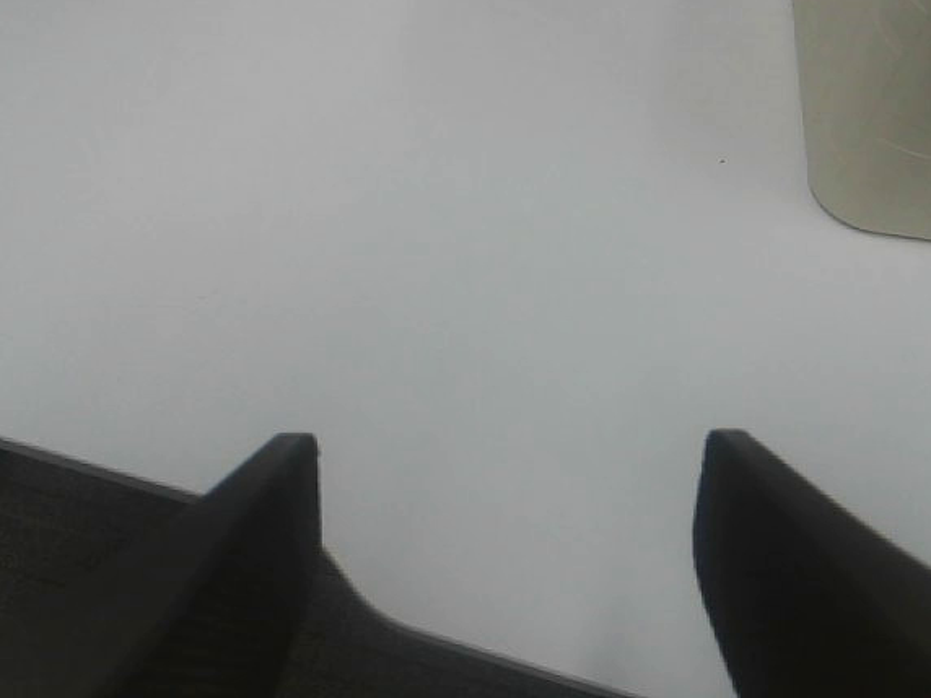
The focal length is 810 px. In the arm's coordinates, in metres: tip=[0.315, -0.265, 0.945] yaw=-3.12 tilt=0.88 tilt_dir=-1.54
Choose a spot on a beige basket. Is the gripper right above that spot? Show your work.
Beige basket: at (915, 72)
Going straight down, the gripper lands at: (500, 643)
Error right in the image ≈ 0.176 m
Error up in the image ≈ 0.212 m
Image right, in the arm's axes = (cos(yaw), sin(yaw)) = (cos(-3.12), sin(-3.12)) = (-1.000, -0.022)
Image up, in the arm's axes = (-sin(yaw), cos(yaw)) = (0.022, -1.000)
Move = error right · image right + error up · image up = 0.176 · (-1.000, -0.022) + 0.212 · (0.022, -1.000) = (-0.171, -0.216) m
Goal = tip + move = (0.315, -0.265) + (-0.171, -0.216) = (0.144, -0.481) m
Distance to move = √((-0.171)² + (-0.216)²) = 0.275 m
Lined up (within 0.02 m)? 0.275 ≥ 0.02, so no
